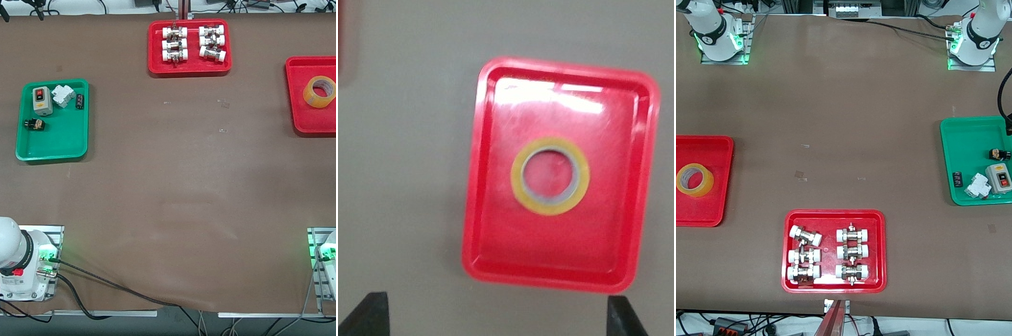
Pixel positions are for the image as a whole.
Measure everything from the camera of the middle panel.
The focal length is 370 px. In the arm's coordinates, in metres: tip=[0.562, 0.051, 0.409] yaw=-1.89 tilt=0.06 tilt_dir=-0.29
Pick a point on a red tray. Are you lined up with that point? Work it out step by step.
Red tray: pixel (503, 244)
Going straight down, the gripper lands at: (516, 192)
Gap right in the picture ≈ -0.022 m
Gap up in the picture ≈ -0.083 m
Picture right, in the arm's axes = (cos(yaw), sin(yaw)) = (cos(-1.89), sin(-1.89)) = (-0.314, -0.949)
Picture up, in the arm's axes = (-sin(yaw), cos(yaw)) = (0.949, -0.314)
Move = gap right × picture right + gap up × picture up = -0.022 × (-0.314, -0.949) + (-0.083) × (0.949, -0.314) = (-0.072, 0.047) m
New position = tip + move = (0.562, 0.051) + (-0.072, 0.047) = (0.490, 0.098) m
Distance to move = √((-0.072)² + 0.047²) = 0.086 m
Lined up (within 0.02 m)? 0.086 ≥ 0.02, so no
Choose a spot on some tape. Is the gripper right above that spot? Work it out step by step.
Tape: pixel (550, 175)
Going straight down, the gripper lands at: (516, 192)
Gap right in the picture ≈ 0.052 m
Gap up in the picture ≈ 0.025 m
Picture right, in the arm's axes = (cos(yaw), sin(yaw)) = (cos(-1.89), sin(-1.89)) = (-0.314, -0.949)
Picture up, in the arm's axes = (-sin(yaw), cos(yaw)) = (0.949, -0.314)
Move = gap right × picture right + gap up × picture up = 0.052 × (-0.314, -0.949) + 0.025 × (0.949, -0.314) = (0.007, -0.057) m
New position = tip + move = (0.562, 0.051) + (0.007, -0.057) = (0.569, -0.006) m
Distance to move = √(0.007² + (-0.057)²) = 0.057 m
Lined up (within 0.02 m)? 0.057 ≥ 0.02, so no
